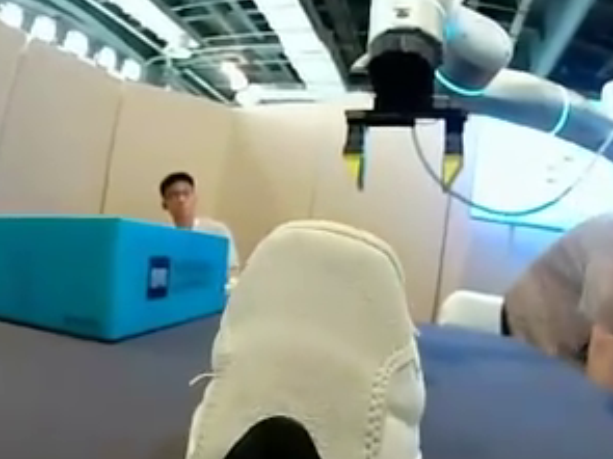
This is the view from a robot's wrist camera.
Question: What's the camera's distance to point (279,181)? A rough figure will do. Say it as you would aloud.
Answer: Nine feet

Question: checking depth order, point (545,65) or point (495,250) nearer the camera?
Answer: Point (495,250)

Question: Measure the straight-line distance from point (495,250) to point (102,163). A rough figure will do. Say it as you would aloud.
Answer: Seven feet

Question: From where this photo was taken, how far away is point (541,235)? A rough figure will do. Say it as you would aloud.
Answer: Six feet

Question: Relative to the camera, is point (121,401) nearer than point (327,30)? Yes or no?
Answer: Yes

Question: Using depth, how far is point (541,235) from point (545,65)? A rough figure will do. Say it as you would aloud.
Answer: Twelve feet

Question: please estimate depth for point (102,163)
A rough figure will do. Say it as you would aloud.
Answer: Eight feet

